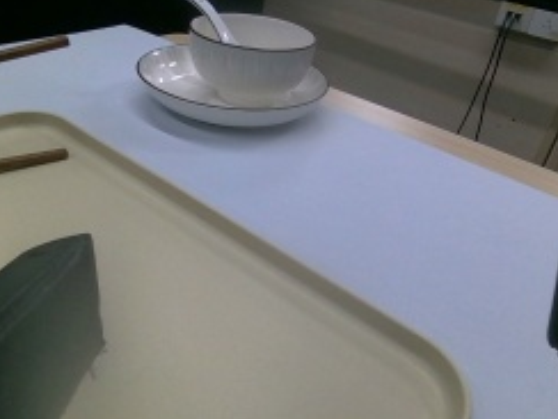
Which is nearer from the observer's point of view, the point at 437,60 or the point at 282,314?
the point at 282,314

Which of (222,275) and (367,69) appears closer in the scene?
(222,275)

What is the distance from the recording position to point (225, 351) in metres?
0.235

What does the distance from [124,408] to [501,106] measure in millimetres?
1525

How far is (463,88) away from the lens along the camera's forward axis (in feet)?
5.045

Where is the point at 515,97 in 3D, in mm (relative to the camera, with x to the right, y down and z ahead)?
(692, -326, 1456)

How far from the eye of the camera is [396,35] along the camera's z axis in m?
1.600

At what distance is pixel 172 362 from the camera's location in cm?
22.6

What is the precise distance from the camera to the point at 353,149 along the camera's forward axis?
43.5 centimetres

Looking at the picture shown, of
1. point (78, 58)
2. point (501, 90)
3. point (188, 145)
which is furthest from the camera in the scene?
point (501, 90)

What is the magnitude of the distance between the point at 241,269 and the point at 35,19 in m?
0.845

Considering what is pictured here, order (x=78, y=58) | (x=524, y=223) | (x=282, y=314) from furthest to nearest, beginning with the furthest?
(x=78, y=58), (x=524, y=223), (x=282, y=314)

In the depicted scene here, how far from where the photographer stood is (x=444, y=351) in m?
0.234

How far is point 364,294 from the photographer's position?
283 millimetres

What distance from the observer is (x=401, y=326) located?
24.6cm

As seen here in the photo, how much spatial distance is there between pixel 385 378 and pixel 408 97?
1541 millimetres

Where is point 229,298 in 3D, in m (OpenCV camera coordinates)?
(-0.026, 0.048, 0.264)

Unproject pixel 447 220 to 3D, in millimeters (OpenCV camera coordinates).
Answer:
(121, 8, 357)

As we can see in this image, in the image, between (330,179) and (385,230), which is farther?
(330,179)

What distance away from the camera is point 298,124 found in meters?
0.464

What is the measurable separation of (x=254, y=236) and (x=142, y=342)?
0.297 ft

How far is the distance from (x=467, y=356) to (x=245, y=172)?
20.5cm

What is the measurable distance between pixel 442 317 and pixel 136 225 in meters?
0.188
